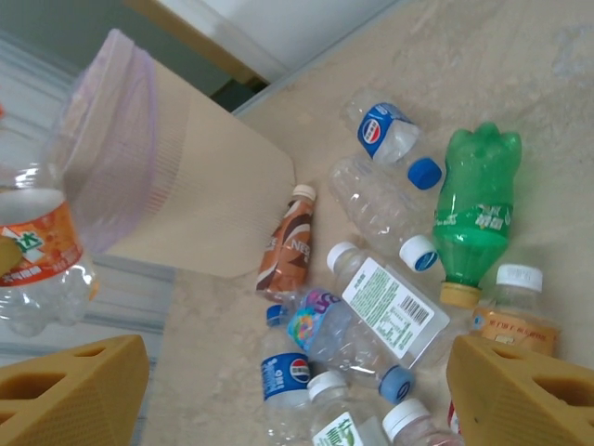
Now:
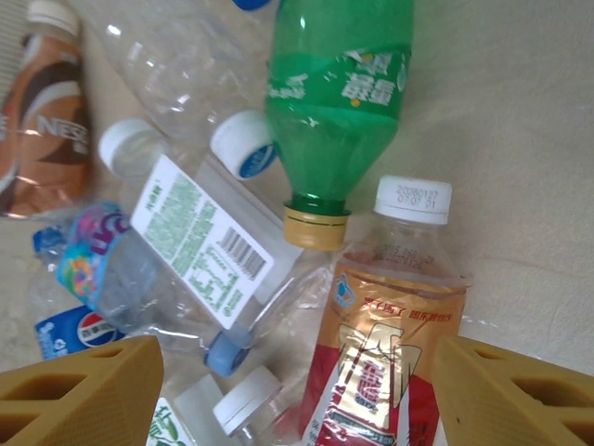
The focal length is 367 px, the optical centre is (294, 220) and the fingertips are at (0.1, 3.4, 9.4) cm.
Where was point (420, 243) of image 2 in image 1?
[524, 298]
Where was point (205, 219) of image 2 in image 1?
[391, 292]
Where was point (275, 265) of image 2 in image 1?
[434, 315]
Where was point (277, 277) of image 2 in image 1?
[435, 324]
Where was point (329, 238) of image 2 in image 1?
[468, 300]
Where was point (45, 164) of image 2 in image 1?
[290, 265]
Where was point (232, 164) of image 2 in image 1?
[411, 261]
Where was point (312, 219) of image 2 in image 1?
[458, 287]
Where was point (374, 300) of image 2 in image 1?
[496, 321]
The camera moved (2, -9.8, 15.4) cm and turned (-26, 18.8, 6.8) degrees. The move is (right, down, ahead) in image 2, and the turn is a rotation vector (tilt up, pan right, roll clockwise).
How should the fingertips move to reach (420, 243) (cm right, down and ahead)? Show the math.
Same point in image 1: (524, 298)
Lens distortion: small
With the camera's turn undone = (524, 298) rotated by (26, -18.8, -6.8) degrees = (380, 110)
Shift in y = 110 - 243 = -133 px
Pixels from centre = 110 - 220 = -110 px
Depth = (focal length * move down - pixels from centre * move ahead) / shift = (367 * (-9.8) - (-110) * 15.4) / (-133) = (-3596.6 - (-1694)) / (-133) = -1902.6 / (-133) = 14.3 cm
Right of the camera = (x - centre x) * depth / focal length = (420 - 294) * 14.3 / 367 = 4.9 cm
Down from the camera = (y - centre y) * depth / focal length = (243 - 220) * 14.3 / 367 = 0.9 cm
From the fingertips = (right, down, depth) - fingertips = (4.9, 0.9, 14.3) - (0.1, 3.4, 9.4) = (4.8, -2.5, 4.9) cm
Would the fingertips close on that exact spot? no
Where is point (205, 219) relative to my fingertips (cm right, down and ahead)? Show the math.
Same point in image 1: (391, 292)
Lens distortion: small
With the camera's turn undone = (391, 292) rotated by (26, -18.8, -6.8) degrees = (265, 117)
Shift in y = 117 - 219 = -102 px
Pixels from centre = 117 - 220 = -103 px
Depth = (focal length * move down - pixels from centre * move ahead) / shift = (367 * (-9.8) - (-103) * 15.4) / (-102) = (-3596.6 - (-1586.2)) / (-102) = -2010.4 / (-102) = 19.7 cm
Right of the camera = (x - centre x) * depth / focal length = (205 - 294) * 19.7 / 367 = -4.8 cm
Down from the camera = (y - centre y) * depth / focal length = (219 - 220) * 19.7 / 367 = -0.1 cm
From the fingertips = (right, down, depth) - fingertips = (-4.8, -0.1, 19.7) - (0.1, 3.4, 9.4) = (-4.9, -3.5, 10.3) cm
Would the fingertips close on that exact spot? no
